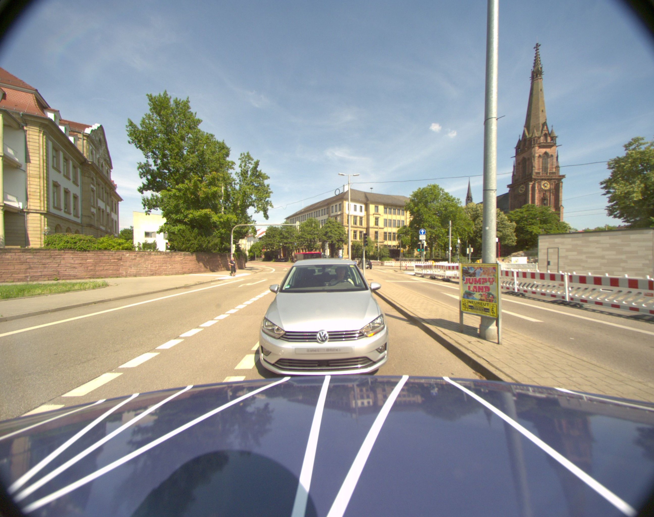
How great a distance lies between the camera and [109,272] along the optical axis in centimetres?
1811

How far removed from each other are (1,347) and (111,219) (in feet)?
177

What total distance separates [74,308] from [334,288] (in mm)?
9784

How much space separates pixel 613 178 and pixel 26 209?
78621 mm

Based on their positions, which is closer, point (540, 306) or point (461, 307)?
point (461, 307)

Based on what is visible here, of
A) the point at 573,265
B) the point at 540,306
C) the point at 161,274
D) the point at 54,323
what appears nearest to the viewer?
the point at 54,323

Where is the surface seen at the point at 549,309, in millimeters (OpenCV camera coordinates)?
(7421, 1619, 7693)

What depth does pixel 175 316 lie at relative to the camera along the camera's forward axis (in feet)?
23.7

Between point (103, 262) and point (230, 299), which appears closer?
point (230, 299)

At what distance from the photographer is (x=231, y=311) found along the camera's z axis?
7696 millimetres

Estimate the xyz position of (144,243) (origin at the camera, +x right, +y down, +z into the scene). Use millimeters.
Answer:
(-51652, -4930, 64393)

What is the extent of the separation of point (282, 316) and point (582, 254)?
15.8 metres

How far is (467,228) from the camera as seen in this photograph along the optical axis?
53.4 meters

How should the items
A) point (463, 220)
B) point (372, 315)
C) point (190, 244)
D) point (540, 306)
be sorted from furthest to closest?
point (463, 220) > point (190, 244) > point (540, 306) > point (372, 315)

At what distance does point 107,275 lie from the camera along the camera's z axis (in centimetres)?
1799

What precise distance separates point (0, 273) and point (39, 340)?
16.4 metres

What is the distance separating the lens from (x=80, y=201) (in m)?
32.0

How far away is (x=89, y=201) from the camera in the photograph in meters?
33.2

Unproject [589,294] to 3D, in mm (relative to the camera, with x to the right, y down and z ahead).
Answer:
(12777, 1637, 11223)

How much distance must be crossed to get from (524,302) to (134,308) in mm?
14930

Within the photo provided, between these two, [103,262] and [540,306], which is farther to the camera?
[103,262]

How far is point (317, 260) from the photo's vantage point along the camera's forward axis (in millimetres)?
46638

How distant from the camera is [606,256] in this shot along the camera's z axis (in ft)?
35.6
